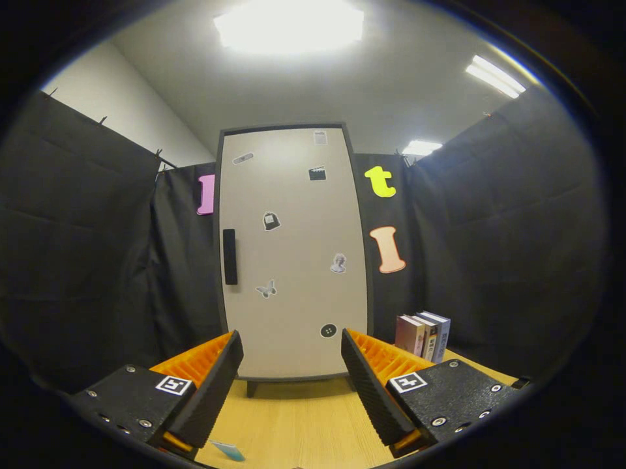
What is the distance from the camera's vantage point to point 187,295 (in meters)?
1.065

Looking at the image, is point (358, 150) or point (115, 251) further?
point (358, 150)

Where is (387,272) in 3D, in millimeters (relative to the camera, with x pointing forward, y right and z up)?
(1290, 476, -273)

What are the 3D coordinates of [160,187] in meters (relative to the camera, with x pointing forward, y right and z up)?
(1.264, -1.128, 0.425)

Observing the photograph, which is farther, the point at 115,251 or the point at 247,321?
the point at 115,251

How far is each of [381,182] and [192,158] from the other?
7.346 feet

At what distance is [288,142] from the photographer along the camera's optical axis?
53.4cm

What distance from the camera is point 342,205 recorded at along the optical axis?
51.2cm

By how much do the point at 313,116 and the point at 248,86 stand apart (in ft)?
3.116

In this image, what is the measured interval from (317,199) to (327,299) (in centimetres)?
27.3

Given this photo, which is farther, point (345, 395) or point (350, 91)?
point (350, 91)

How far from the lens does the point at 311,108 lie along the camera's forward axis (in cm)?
216.8

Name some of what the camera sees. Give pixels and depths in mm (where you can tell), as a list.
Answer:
- black vertical handle (229,256): 459 mm
- wooden table (295,417)
- tall pale cabinet (293,254): 484 mm

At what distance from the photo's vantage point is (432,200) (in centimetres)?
114.8

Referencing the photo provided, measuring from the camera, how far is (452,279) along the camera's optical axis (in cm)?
93.5

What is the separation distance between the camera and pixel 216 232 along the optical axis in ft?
1.569

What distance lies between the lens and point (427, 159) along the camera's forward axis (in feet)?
3.799

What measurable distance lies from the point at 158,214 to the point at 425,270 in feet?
5.789
